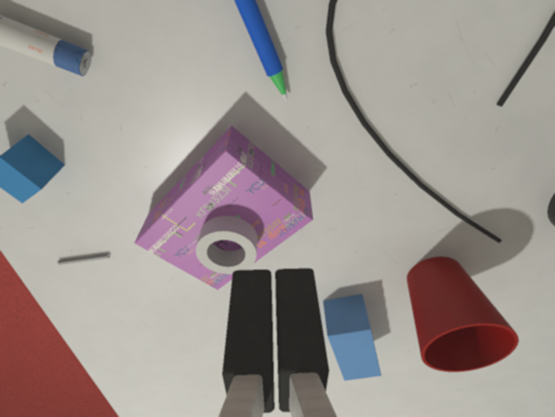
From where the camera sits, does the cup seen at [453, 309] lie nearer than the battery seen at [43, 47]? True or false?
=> false
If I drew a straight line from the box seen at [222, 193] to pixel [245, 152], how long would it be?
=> 3.7cm
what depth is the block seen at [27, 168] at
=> 26.4cm
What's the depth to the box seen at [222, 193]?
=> 26.3cm
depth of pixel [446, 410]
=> 61.3cm
